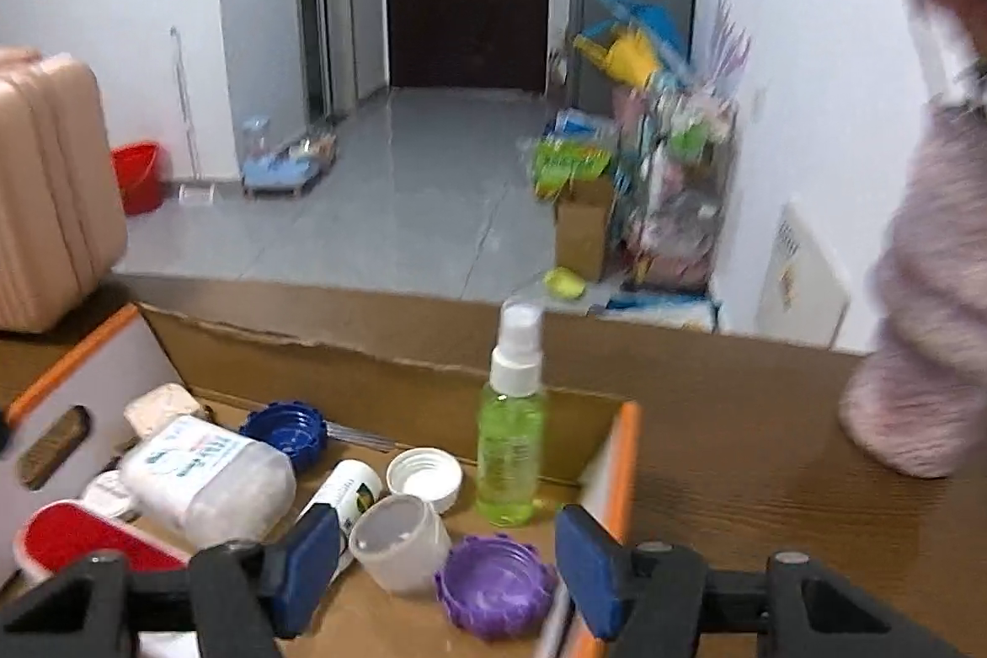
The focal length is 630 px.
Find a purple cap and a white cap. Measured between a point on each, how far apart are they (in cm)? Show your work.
Purple cap: pixel (496, 588), depth ≈ 28.2 cm
White cap: pixel (514, 375), depth ≈ 28.2 cm
Offset in the image plane ≈ 10.1 cm
Depth offset = 28.2 − 28.2 = 0.0 cm
Total distance = √(offset in the image plane² + depth offset²) = √(10.1² + 0.0²) = 10.1 cm
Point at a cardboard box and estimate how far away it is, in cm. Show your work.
Pixel: (584, 208)
Edge pixels: (555, 222), (608, 230)
Apparent size = √((608 − 555)² + (230 − 222)²) = 54 px
True size ≈ 17.7 cm
Distance = focal length × true size / apparent size = 630 × 17.7 / 54 = 206.5 cm
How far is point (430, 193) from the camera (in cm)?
273.7
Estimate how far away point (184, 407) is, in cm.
36.6
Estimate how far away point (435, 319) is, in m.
0.507
